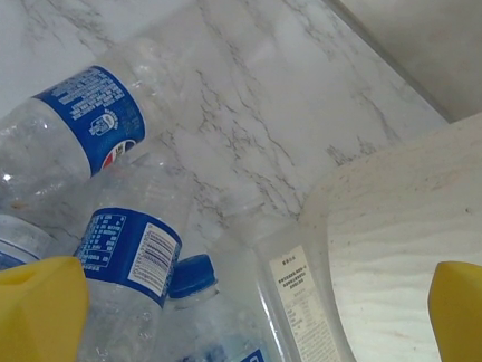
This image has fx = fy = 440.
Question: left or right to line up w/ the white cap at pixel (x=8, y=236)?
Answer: left

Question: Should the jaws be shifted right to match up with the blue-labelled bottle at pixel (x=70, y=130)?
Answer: no

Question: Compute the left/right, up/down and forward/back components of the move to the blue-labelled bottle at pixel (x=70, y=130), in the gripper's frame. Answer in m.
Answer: 0.102 to the left, 0.035 down, 0.137 forward

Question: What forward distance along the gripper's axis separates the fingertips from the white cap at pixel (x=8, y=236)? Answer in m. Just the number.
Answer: 0.094

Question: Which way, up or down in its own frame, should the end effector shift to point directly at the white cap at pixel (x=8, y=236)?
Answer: down

